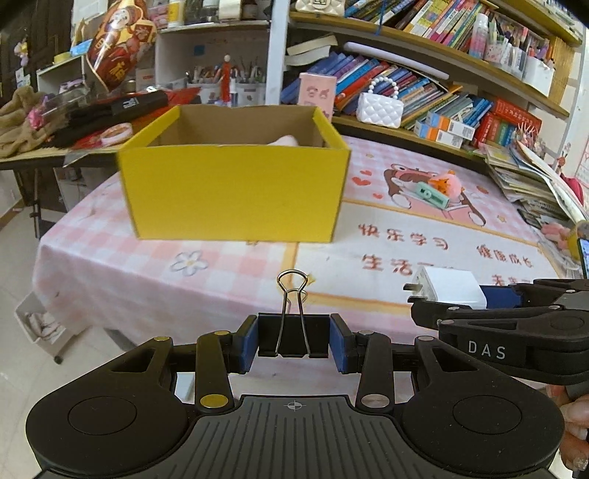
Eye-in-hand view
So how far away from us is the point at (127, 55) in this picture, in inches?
21.5 inches
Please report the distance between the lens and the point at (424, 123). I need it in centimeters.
66.1 centimeters
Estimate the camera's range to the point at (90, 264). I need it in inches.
10.3 inches
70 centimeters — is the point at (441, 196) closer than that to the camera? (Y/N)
Y
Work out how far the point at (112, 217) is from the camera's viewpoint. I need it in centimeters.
32.1 centimeters
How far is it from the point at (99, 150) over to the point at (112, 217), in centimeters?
31.9 centimeters
